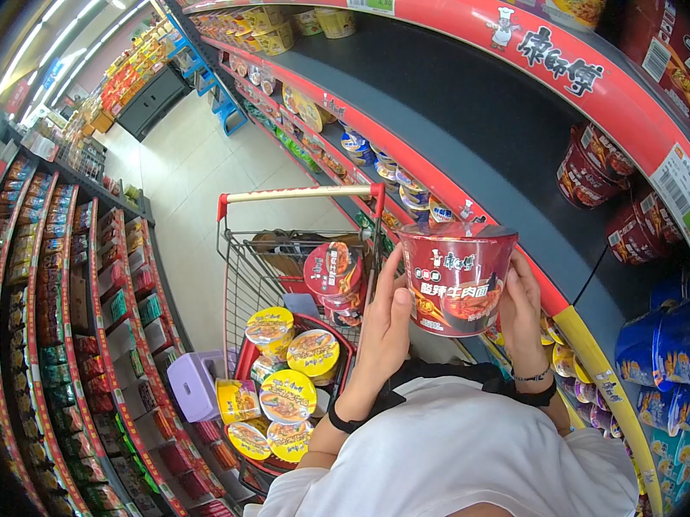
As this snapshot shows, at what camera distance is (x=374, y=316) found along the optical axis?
0.281 m

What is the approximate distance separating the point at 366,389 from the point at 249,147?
1.995 meters

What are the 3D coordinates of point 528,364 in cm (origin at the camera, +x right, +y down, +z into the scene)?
(23.2, 13.6, 25.8)

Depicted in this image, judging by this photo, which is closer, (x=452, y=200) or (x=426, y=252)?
(x=426, y=252)

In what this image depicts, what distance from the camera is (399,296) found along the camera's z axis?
252mm

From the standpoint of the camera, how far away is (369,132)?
0.481 metres

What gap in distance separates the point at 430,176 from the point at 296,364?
1.678ft

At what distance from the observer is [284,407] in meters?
0.518

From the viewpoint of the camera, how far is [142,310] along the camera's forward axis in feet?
4.700

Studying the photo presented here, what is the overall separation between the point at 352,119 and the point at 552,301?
19.72 inches

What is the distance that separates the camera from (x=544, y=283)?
30.7 centimetres

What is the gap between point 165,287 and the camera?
1728mm

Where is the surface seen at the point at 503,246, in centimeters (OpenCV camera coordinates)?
(14.8, -1.1, 21.7)

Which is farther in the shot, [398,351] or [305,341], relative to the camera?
[305,341]

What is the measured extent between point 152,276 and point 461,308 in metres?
1.990

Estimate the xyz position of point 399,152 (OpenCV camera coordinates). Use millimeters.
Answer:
(96, -191, 444)

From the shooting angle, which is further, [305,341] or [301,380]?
[305,341]

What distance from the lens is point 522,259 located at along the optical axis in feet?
0.898

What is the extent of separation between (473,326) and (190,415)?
52.14 inches

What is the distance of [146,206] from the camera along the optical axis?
1.803 m

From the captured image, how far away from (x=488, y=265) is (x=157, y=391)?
5.042 feet

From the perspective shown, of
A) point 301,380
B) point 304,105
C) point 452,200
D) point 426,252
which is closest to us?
point 426,252

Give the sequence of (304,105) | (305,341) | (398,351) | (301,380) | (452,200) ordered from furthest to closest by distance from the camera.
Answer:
(304,105)
(305,341)
(301,380)
(452,200)
(398,351)
